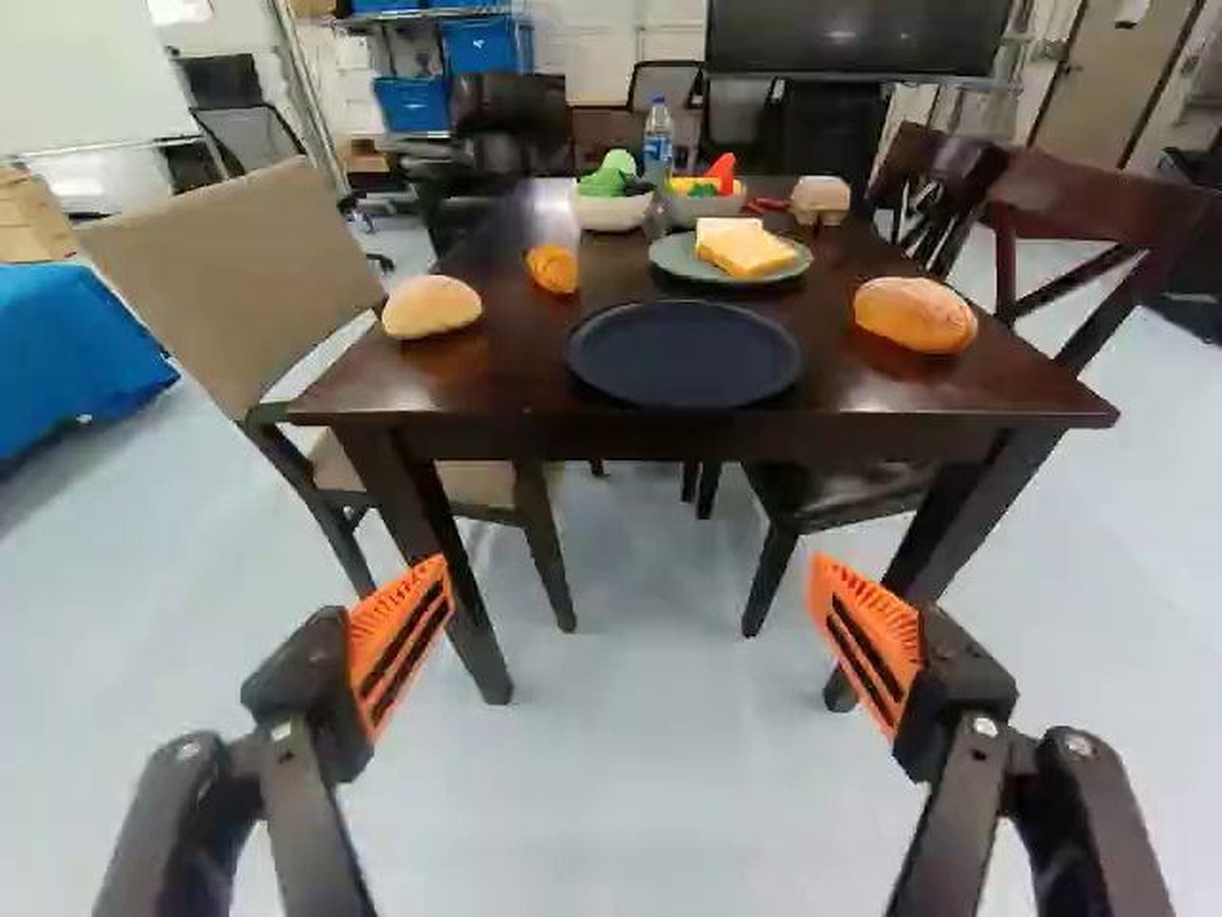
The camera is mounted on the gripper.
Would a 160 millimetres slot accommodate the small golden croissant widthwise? yep
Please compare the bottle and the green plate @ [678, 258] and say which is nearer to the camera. the green plate
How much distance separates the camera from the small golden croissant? approximately 631 millimetres
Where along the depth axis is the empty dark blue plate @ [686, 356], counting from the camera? approximately 493 millimetres
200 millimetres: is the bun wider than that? nope
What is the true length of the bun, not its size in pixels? approximately 111 millimetres
